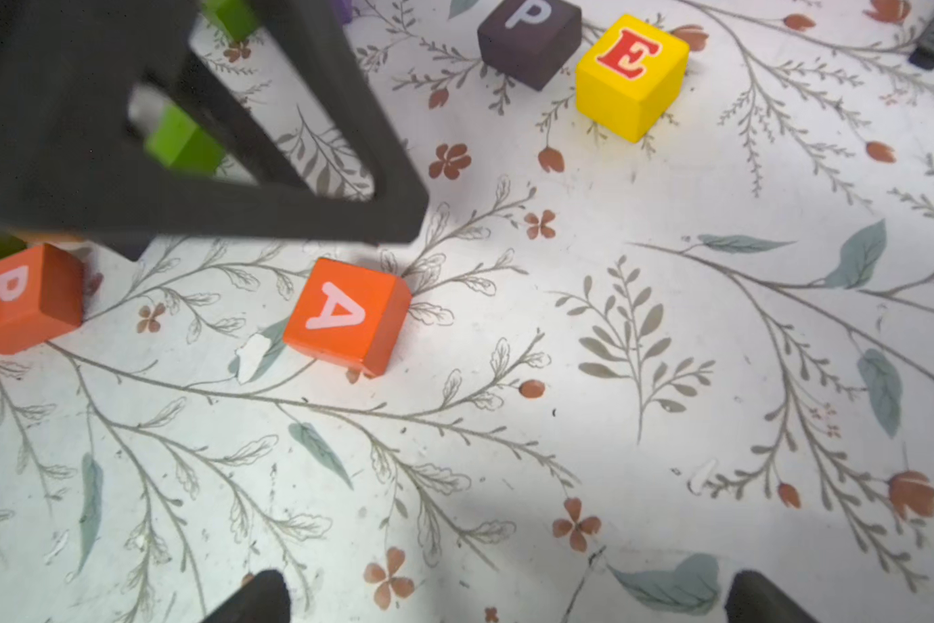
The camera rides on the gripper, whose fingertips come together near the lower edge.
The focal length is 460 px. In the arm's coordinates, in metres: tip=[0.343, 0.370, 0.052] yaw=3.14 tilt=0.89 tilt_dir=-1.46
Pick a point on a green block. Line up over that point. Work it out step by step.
Green block: at (225, 6)
Spot straight below the gripper: (528, 593)
Error right in the image: about -0.131 m
Error up in the image: about 0.220 m
Image right, in the arm's axes = (cos(yaw), sin(yaw)) = (cos(3.14), sin(3.14)) = (-1.000, 0.002)
Image up, in the arm's axes = (-sin(yaw), cos(yaw)) = (-0.002, -1.000)
Move = error right * image right + error up * image up = -0.131 * (-1.000, 0.002) + 0.220 * (-0.002, -1.000) = (0.131, -0.220) m
Target = tip + move = (0.343, 0.370) + (0.131, -0.220) = (0.474, 0.150) m
Length of the move = sqrt(0.131^2 + (-0.220)^2) = 0.256 m
Lined up already (within 0.02 m)? 0.256 >= 0.02, so no
